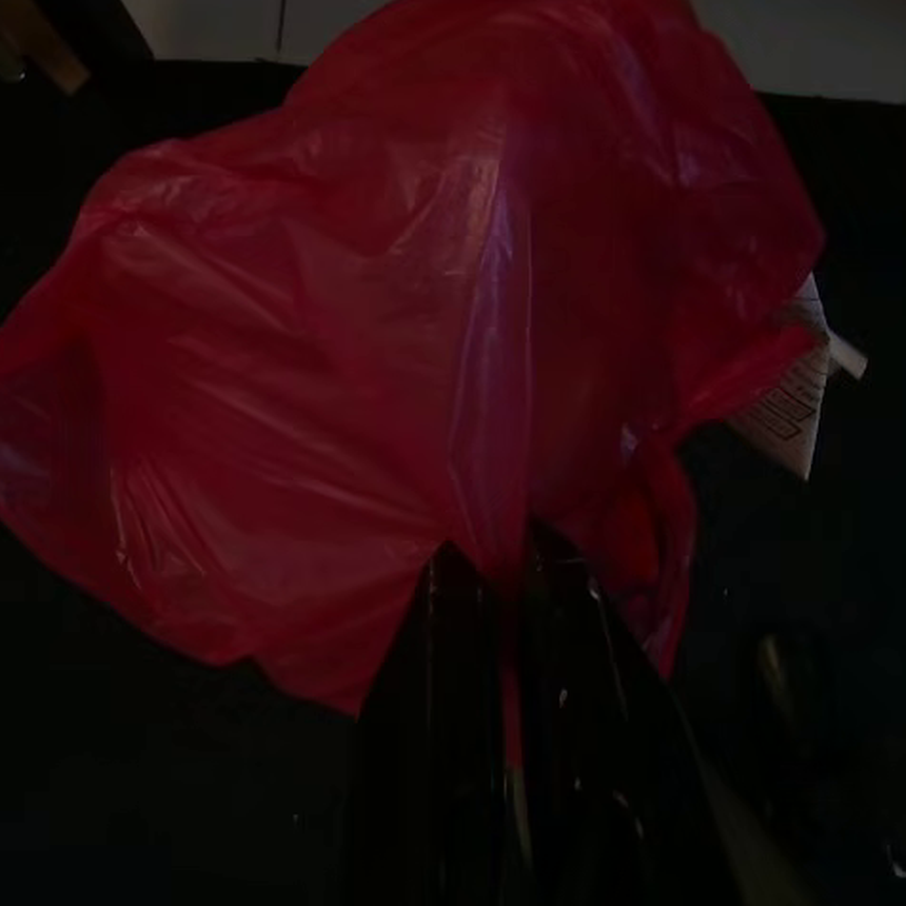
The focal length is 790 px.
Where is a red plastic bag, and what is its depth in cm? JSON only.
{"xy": [425, 305], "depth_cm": 10.4}
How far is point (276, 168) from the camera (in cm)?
13.1
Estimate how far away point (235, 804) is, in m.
0.625
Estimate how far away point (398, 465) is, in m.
0.115
